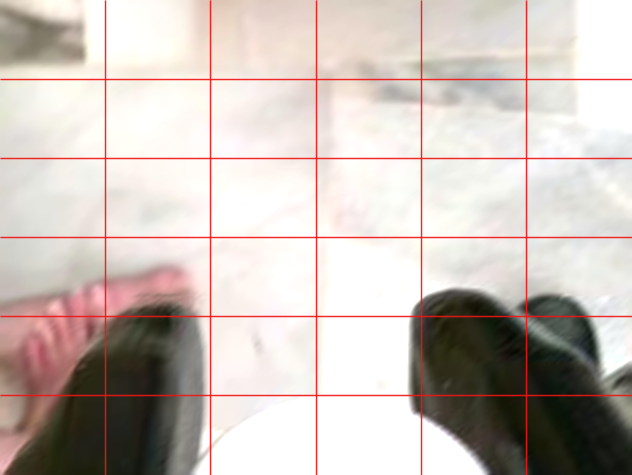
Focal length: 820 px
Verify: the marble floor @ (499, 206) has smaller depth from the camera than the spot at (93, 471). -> No.
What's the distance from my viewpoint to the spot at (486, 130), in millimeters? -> ~669 millimeters.
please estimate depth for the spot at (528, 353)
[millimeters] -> ~77 millimeters.
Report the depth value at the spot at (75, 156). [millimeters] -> ~745 millimeters.
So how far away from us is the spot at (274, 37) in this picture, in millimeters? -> ~713 millimeters.
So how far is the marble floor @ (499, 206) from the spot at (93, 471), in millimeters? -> ~621 millimeters.
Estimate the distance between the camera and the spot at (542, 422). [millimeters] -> ~68 millimeters.
